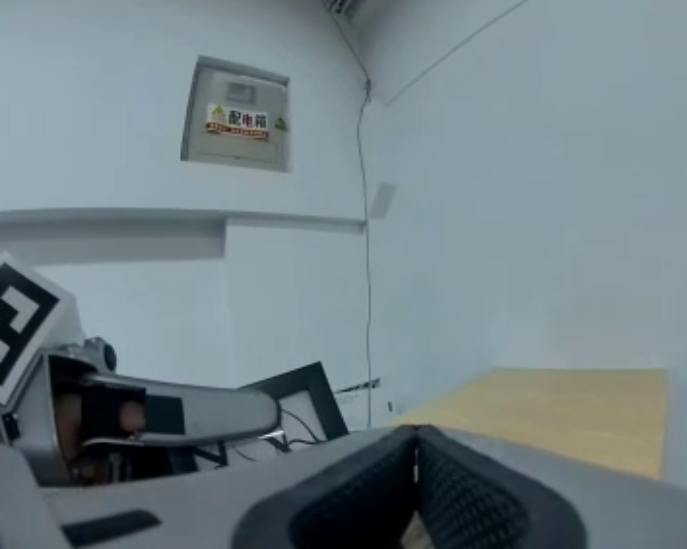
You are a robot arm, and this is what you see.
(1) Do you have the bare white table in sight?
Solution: No
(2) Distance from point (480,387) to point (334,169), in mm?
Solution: 1152
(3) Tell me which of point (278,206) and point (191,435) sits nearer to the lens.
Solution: point (191,435)
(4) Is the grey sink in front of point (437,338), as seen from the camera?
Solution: Not in frame
